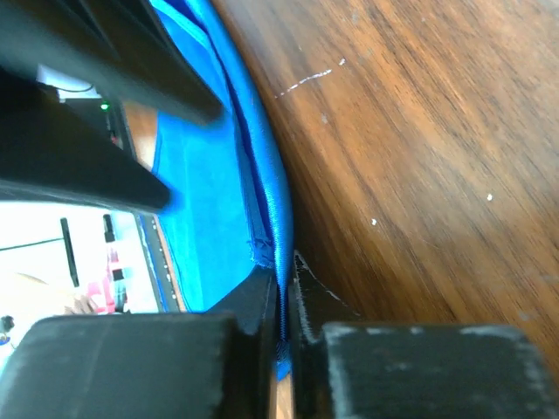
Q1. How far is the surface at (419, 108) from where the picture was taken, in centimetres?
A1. about 8.8 centimetres

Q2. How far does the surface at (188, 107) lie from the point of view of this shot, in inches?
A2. about 4.1 inches

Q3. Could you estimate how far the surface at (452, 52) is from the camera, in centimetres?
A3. about 7.9 centimetres

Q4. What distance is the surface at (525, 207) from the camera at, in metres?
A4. about 0.071 metres

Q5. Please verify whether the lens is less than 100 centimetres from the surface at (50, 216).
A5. no

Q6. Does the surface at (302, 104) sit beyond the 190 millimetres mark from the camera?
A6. no

